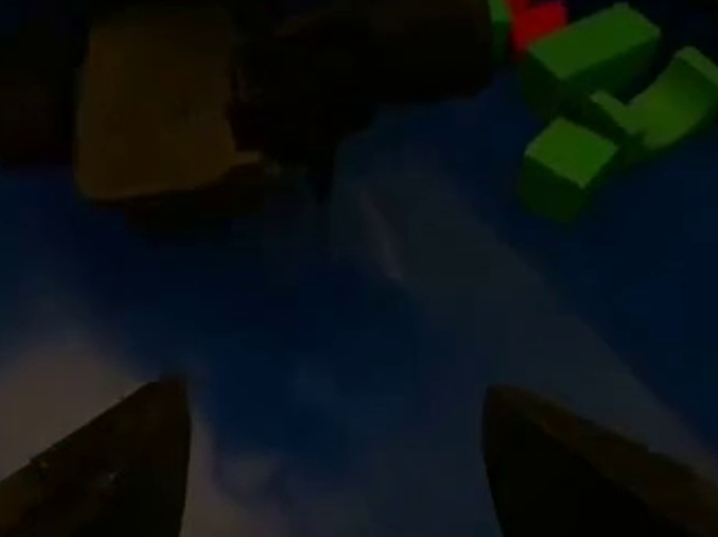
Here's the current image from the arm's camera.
Is the green block near (566, 164) positioned less than 0.1 m from the arm's fingertips?
=> no
